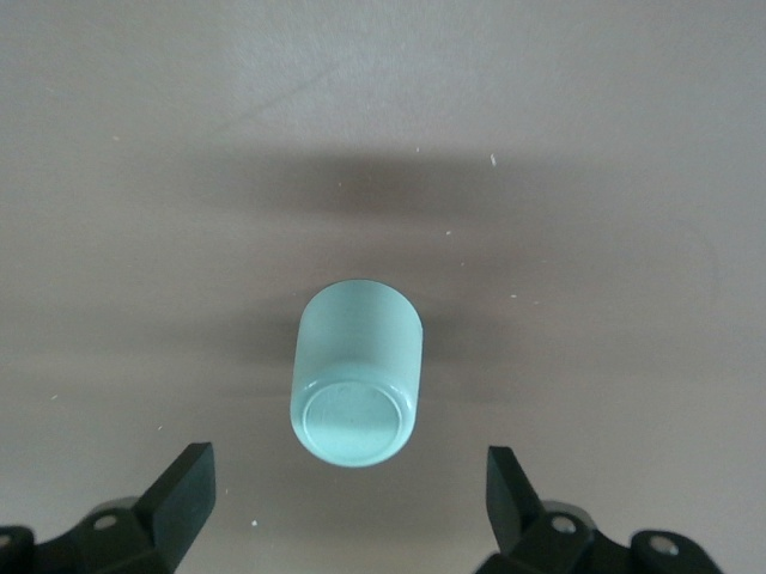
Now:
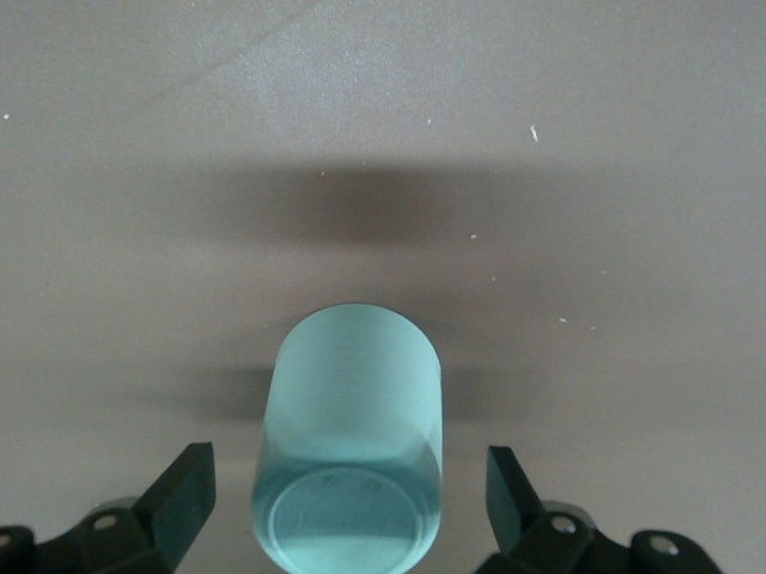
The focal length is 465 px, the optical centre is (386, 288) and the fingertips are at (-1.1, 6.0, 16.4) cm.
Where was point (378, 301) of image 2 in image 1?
[380, 277]
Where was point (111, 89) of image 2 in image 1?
[190, 120]
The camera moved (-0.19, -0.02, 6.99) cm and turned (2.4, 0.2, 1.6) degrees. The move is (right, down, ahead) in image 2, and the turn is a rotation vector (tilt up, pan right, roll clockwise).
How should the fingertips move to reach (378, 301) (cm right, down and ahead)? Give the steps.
Match in image 1: (380, 277)
Lens distortion: small
Corrected for the turn = (380, 277) rotated by (-2.4, -0.2, -1.6) degrees = (378, 297)
Shift in y = 297 - 301 = -4 px, too small to triangulate
Estimated depth: about 19.6 cm
Right of the camera = (x - centre x) * depth / focal length = (378 - 386) * 19.6 / 465 = -0.3 cm
Down from the camera = (y - centre y) * depth / focal length = (301 - 288) * 19.6 / 465 = 0.5 cm
Offset = (right, down, depth) - fingertips = (-0.3, 0.5, 19.6) - (-1.1, 6.0, 16.4) = (0.8, -5.5, 3.2) cm
Would the fingertips close on that exact spot? no
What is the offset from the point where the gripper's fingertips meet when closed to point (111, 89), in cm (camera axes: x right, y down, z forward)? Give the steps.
Match in image 1: (190, 120)
Lens distortion: small
Corrected for the turn = (190, 120) rotated by (-2.4, -0.2, -1.6) degrees = (187, 147)
Shift in x = 187 - 111 = 76 px
Pixels from centre = 187 - 386 = -199 px
Depth = (focal length * move right - pixels from centre * move ahead) / shift = (465 * (-0.19) - (-199) * 6.99) / 76 = (-88.35 - (-1391.01)) / 76 = 1302.66 / 76 = 17.1 cm
Right of the camera: about -10.2 cm
Down from the camera: about -7.5 cm
Offset = (right, down, depth) - fingertips = (-10.2, -7.5, 17.1) - (-1.1, 6.0, 16.4) = (-9.1, -13.5, 0.7) cm
Would the fingertips close on that exact spot? no
